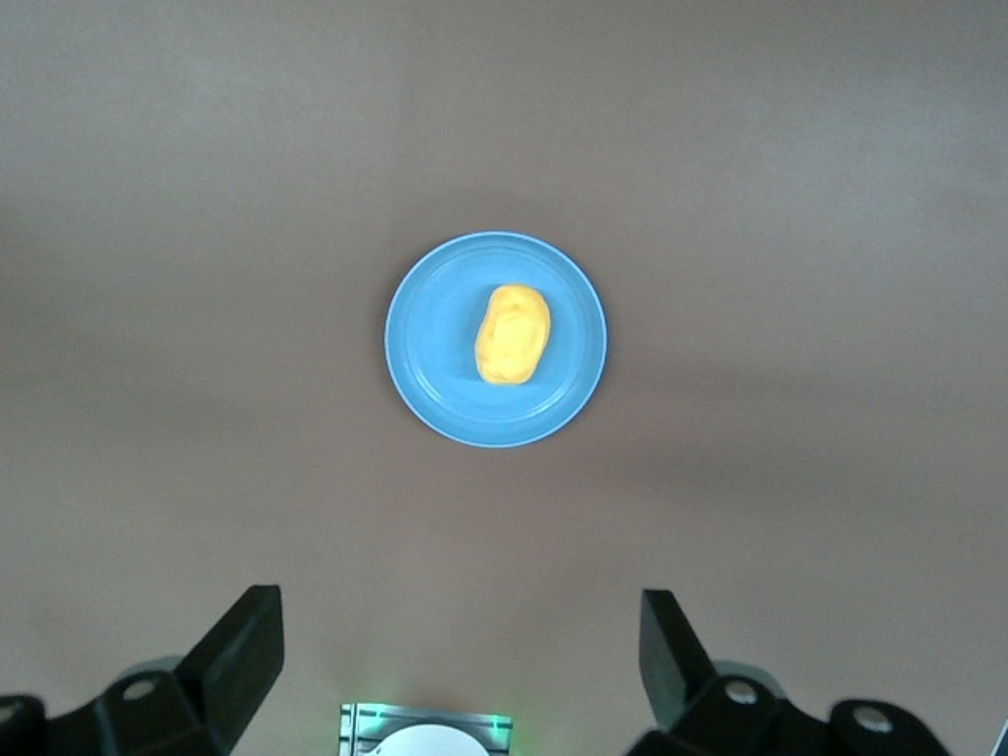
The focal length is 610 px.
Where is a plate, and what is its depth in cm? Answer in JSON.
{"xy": [433, 378], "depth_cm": 56.8}
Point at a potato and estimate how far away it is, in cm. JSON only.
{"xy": [514, 334], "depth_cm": 50.9}
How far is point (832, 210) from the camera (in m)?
0.537
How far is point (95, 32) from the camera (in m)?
0.493
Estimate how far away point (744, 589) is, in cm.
64.1
